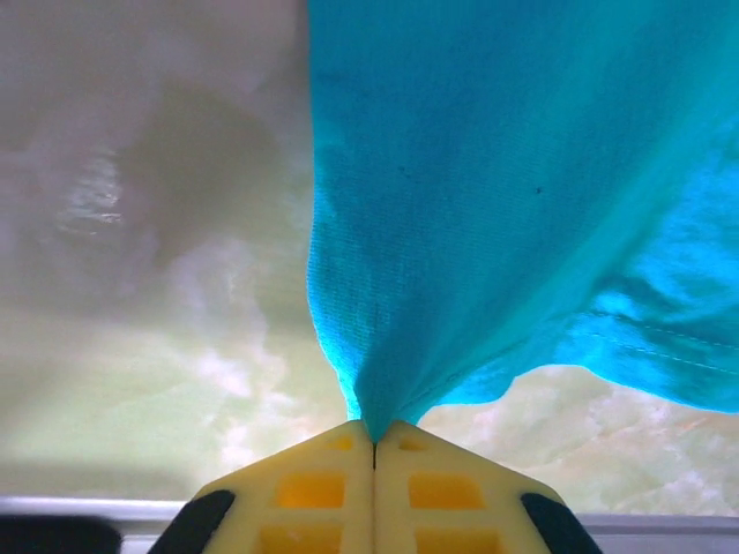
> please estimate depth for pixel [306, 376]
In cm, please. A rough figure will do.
12 centimeters
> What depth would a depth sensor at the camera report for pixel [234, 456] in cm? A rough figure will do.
13 centimeters
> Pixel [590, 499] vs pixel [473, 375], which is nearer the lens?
pixel [473, 375]
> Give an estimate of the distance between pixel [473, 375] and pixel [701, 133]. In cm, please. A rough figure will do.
8 centimeters
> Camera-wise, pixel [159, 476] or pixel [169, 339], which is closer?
pixel [169, 339]
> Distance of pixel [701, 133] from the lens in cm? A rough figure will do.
11 centimeters
